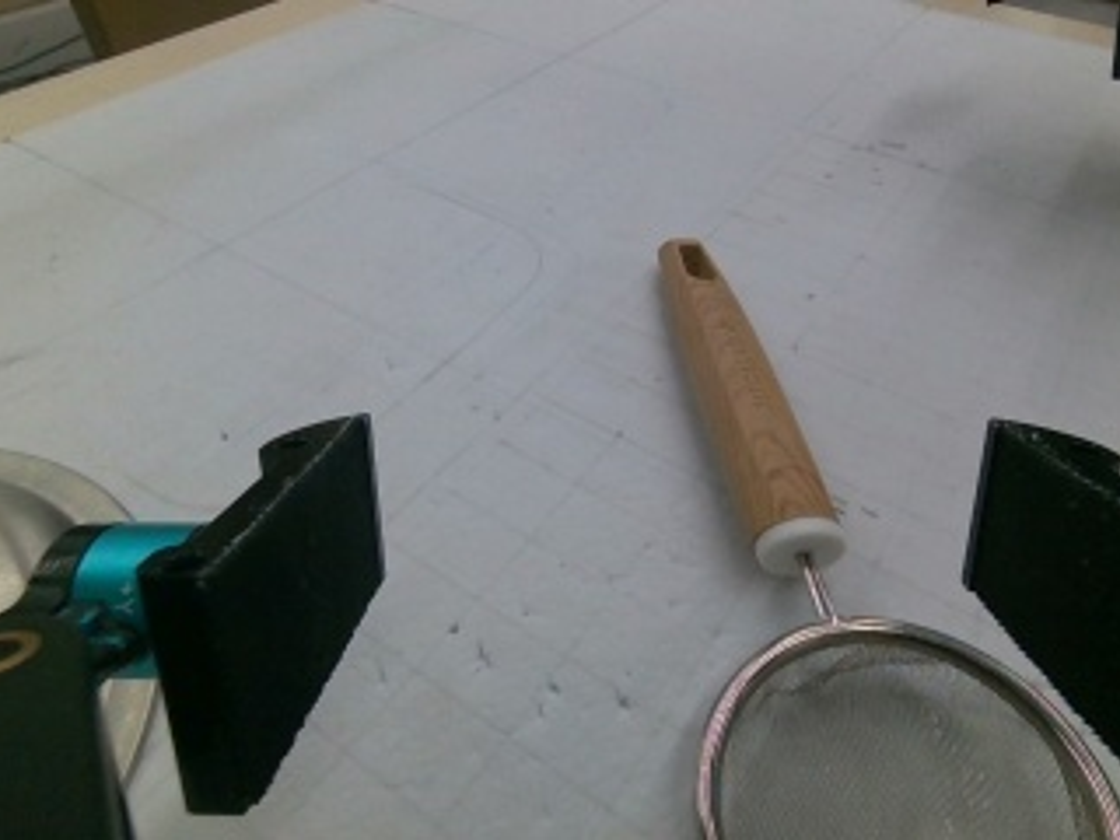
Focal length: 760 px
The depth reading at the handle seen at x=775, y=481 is 17.0 centimetres.
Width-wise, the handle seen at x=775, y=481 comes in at 2.0 centimetres.
